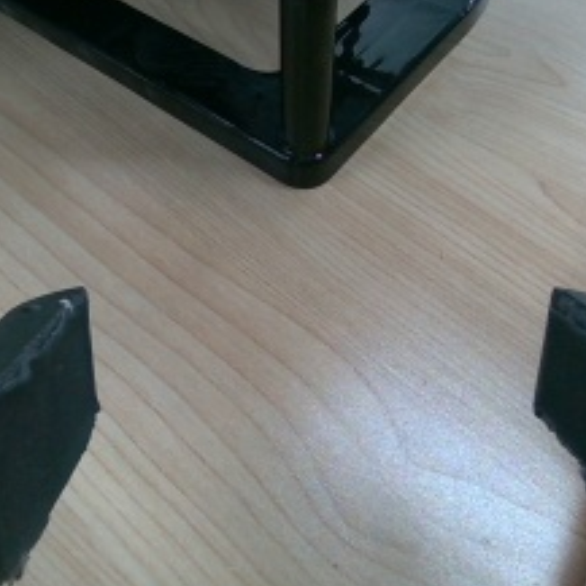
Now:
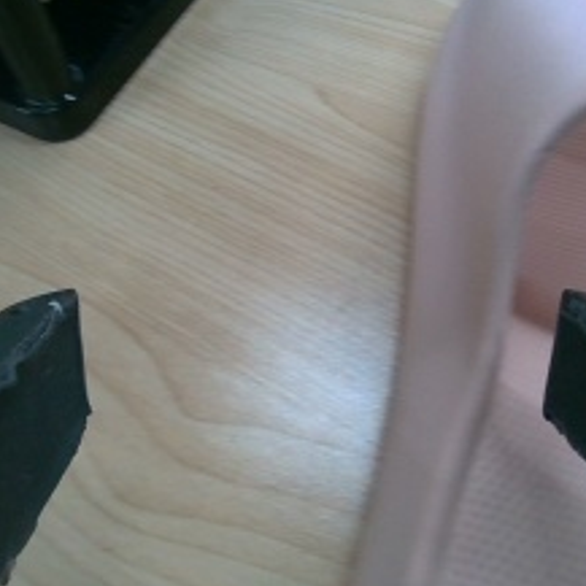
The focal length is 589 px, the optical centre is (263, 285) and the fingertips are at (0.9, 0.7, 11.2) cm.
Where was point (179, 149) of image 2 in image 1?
[408, 214]
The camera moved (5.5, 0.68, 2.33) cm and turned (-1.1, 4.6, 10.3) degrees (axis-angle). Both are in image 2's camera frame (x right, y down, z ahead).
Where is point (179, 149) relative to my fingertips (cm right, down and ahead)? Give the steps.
Same point in image 1: (408, 214)
Lens distortion: small
Without the rotation = (408, 214) rotated by (1.1, -4.6, -10.3) degrees = (344, 183)
Parallax in x = 344 - 179 = 165 px
Pixels from centre = 344 - 263 = 81 px
Depth = (focal length × move right - pixels from centre × move ahead) / parallax = (589 × 5.5 - 81 × 2.33) / 165 = (3239.5 - 188.73) / 165 = 3050.77 / 165 = 18.5 cm
Right of the camera = (x - centre x) × depth / focal length = (179 - 263) × 18.5 / 589 = -2.6 cm
Down from the camera = (y - centre y) × depth / focal length = (149 - 285) × 18.5 / 589 = -4.3 cm
Offset = (right, down, depth) - fingertips = (-2.6, -4.3, 18.5) - (0.9, 0.7, 11.2) = (-3.5, -5.0, 7.3) cm
Is that point where the fingertips would close? no
